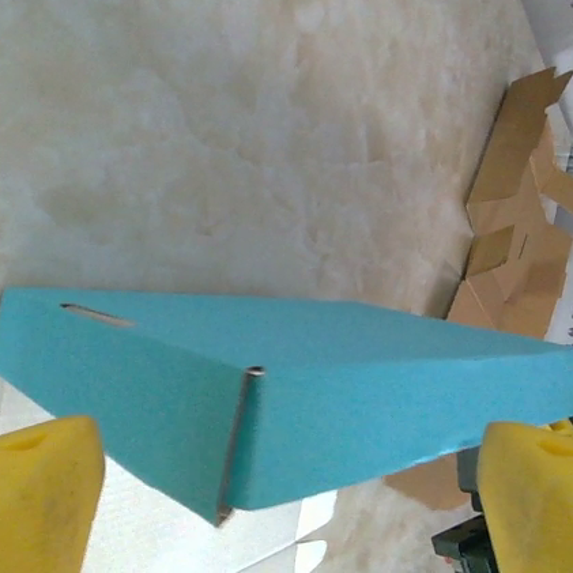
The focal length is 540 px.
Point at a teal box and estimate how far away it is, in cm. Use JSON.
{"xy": [236, 402], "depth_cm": 10.8}
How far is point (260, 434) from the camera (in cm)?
10.6
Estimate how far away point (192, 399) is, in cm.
11.5
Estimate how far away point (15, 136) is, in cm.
18.5
